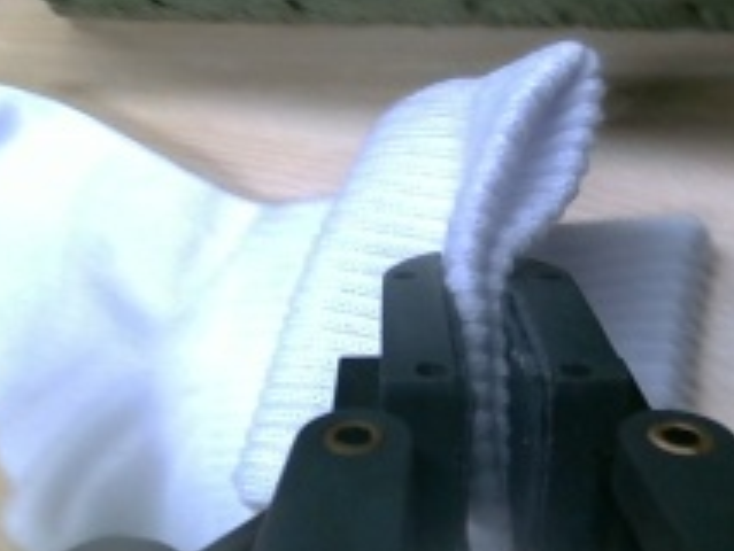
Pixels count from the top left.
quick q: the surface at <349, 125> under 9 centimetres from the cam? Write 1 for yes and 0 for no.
0
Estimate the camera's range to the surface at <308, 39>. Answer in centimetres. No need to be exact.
19
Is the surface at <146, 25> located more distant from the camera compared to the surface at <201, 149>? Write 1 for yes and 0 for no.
1
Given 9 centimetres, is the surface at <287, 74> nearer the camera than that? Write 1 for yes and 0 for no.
0
